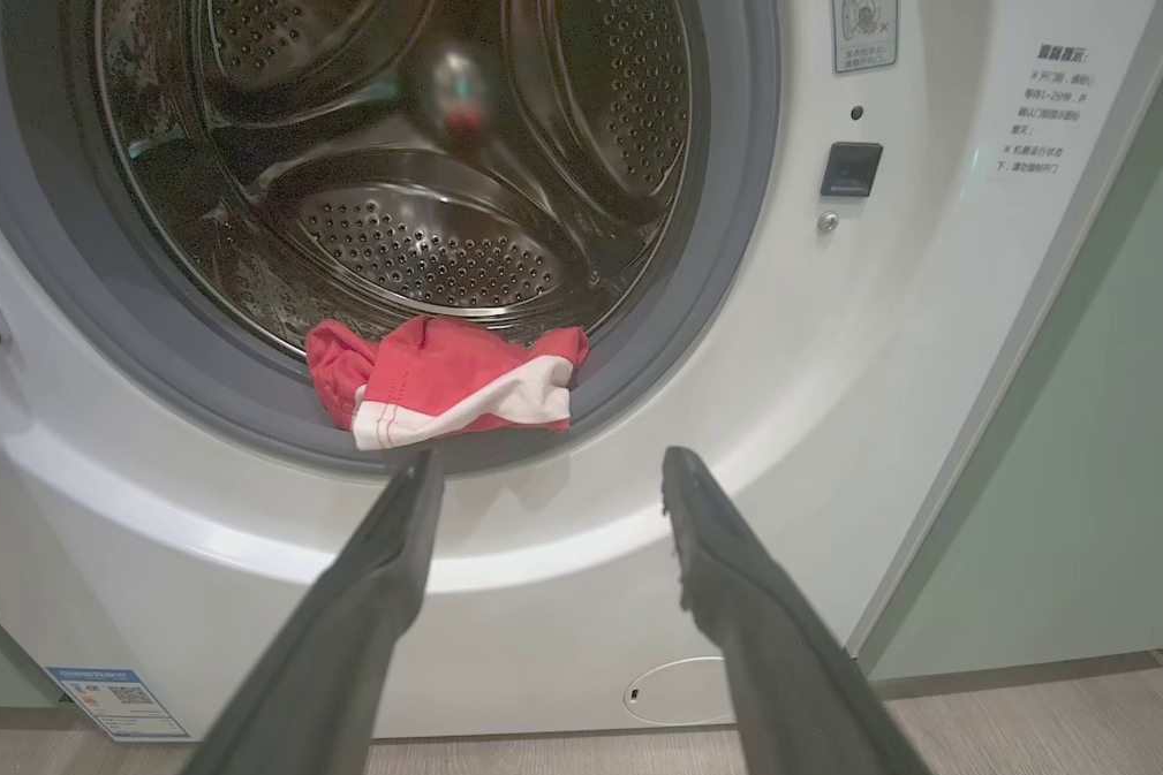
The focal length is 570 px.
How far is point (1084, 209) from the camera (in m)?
0.249
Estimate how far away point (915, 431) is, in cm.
30.5
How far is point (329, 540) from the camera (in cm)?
35.2
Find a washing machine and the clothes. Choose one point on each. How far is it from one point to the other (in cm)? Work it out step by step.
Washing machine: at (871, 344), depth ≈ 27.3 cm
Clothes: at (445, 379), depth ≈ 28.6 cm
Offset across the image ≈ 20.9 cm
Depth offset = 28.6 − 27.3 = 1.3 cm
Distance = √(offset across the image² + depth offset²) = √(20.9² + 1.3²) = 20.9 cm
